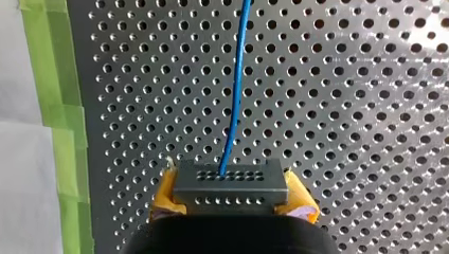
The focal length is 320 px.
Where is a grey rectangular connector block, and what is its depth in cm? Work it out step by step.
Position in the image: (244, 193)
Opposite edges: (174, 187), (286, 186)
Span in the image = sqrt((286 - 174)^2 + (187 - 186)^2) = 112 px
Real span: about 4.0 cm
Distance from the camera = focal length * real span / span in the image = 320 * 4.0 / 112 = 11.4 cm
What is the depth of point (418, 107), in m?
0.282
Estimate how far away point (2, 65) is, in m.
0.337
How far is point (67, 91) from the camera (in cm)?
33.2
